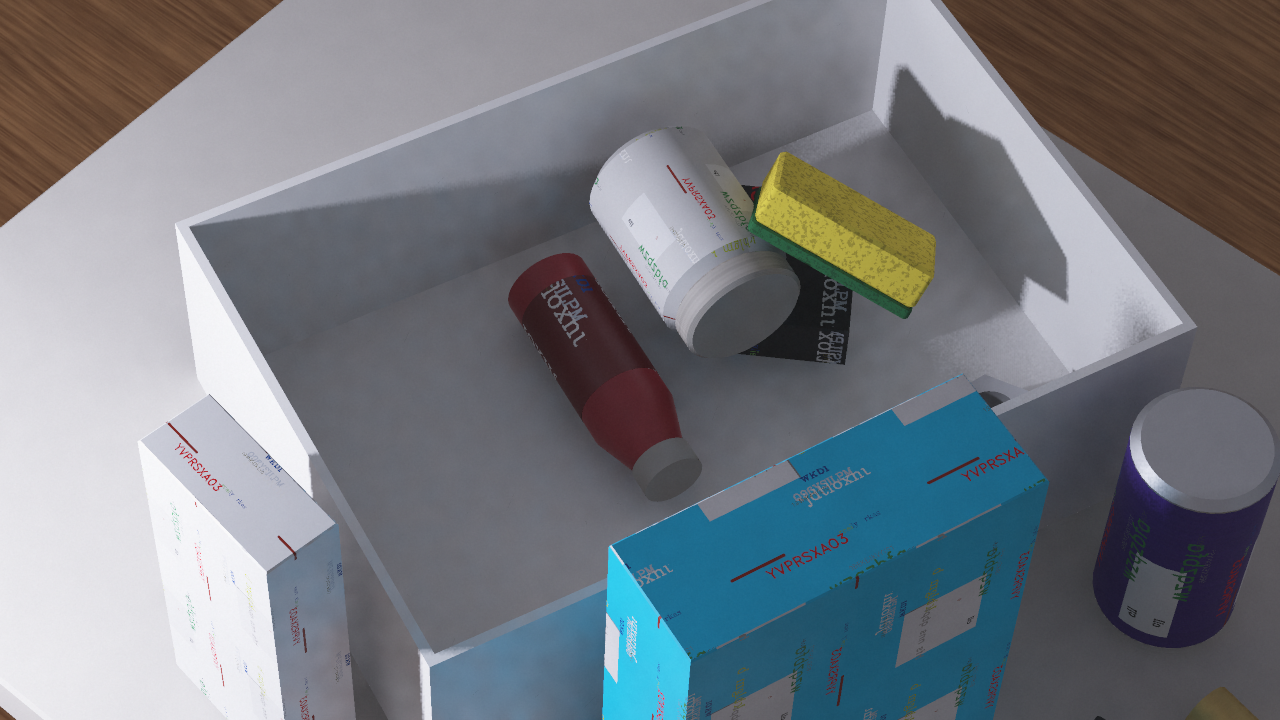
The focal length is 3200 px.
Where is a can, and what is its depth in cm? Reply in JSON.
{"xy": [1185, 516], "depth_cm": 137.3}
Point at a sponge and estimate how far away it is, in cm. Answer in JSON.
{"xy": [843, 235], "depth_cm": 147.3}
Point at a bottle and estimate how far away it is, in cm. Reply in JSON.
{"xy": [604, 373], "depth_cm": 149.2}
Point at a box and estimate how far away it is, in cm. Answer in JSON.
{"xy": [247, 572], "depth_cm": 128.1}
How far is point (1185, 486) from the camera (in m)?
1.370
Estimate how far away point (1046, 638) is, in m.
1.466
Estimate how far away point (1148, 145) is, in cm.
281.6
